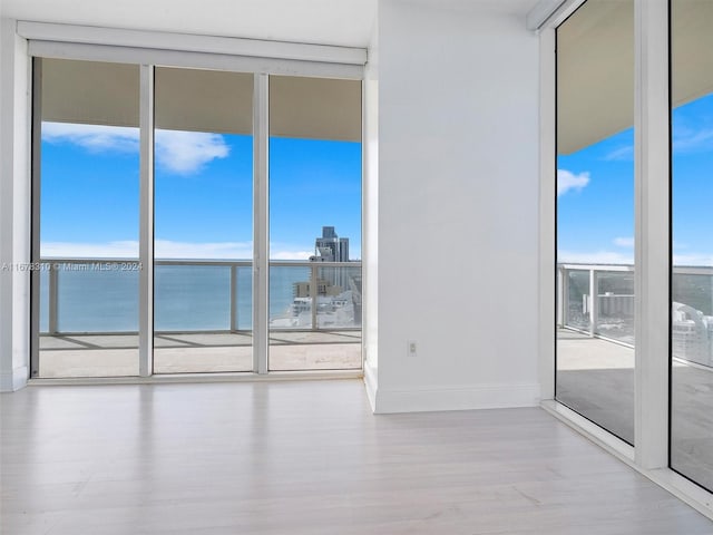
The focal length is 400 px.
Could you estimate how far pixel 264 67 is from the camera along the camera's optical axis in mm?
3561

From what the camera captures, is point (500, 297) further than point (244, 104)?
No

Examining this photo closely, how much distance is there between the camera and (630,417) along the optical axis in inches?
91.0

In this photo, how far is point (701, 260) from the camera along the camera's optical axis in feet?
6.01

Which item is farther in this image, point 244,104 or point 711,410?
point 244,104

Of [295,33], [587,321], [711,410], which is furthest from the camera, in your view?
[295,33]

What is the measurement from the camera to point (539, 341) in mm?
3004

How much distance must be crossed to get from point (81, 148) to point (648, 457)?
14.8 ft

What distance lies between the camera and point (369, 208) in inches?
137

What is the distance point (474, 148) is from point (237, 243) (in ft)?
7.01

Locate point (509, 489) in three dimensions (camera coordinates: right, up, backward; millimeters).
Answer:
(702, -1018, -1854)

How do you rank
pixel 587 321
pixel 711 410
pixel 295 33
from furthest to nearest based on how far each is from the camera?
pixel 295 33, pixel 587 321, pixel 711 410

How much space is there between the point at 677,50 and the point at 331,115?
8.33 ft

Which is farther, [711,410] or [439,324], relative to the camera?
[439,324]

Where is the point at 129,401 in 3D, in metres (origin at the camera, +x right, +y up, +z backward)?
(-1.68, -1.00, -3.00)

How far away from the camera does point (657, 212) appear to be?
200 cm

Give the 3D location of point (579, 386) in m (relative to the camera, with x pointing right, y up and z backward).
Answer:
(1.53, -0.81, -2.77)

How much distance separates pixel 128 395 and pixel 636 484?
10.9 ft

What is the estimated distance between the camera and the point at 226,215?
3.61 m

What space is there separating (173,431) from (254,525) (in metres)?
1.13

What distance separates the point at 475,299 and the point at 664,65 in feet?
5.54

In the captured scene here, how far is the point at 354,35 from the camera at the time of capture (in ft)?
11.1

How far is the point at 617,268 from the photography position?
235 cm
